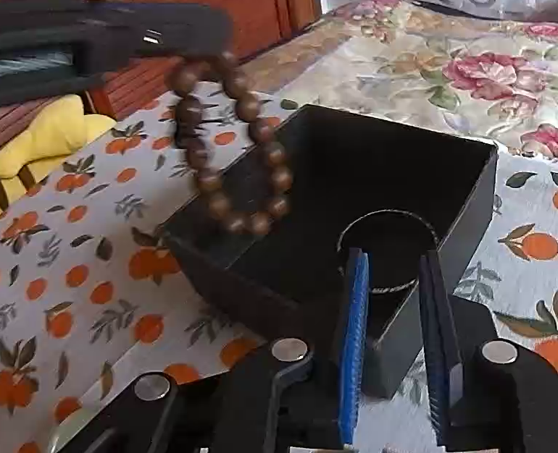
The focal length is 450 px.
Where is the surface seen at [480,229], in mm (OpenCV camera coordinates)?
(105, 3, 218)

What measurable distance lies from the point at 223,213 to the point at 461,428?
4.48 inches

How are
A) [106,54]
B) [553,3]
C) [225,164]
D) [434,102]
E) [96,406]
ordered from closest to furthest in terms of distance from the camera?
1. [106,54]
2. [96,406]
3. [225,164]
4. [434,102]
5. [553,3]

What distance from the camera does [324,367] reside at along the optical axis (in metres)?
0.081

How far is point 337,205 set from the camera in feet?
0.901

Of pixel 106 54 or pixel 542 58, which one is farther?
pixel 542 58

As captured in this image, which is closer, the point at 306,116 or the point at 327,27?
the point at 306,116

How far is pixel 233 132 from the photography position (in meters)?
0.388

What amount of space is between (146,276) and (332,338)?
8.71 inches

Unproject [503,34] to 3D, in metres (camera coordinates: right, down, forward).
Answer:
(0.631, -0.550, 1.078)

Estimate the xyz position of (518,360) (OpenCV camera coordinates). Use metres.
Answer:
(0.041, 0.026, 0.069)

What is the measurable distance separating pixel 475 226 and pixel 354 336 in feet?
0.494

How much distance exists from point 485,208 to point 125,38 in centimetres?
18.9

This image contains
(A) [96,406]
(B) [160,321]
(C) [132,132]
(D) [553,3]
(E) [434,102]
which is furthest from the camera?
(D) [553,3]

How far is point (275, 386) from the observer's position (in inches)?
2.92

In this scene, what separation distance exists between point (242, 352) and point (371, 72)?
3.196 ft

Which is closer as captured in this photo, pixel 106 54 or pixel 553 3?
pixel 106 54

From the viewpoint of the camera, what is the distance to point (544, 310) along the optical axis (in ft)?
0.630

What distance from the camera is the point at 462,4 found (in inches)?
69.81

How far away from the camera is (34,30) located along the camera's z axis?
84 millimetres

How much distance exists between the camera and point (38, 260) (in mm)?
326

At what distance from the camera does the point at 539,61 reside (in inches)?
36.98

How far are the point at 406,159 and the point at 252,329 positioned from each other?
0.126 metres
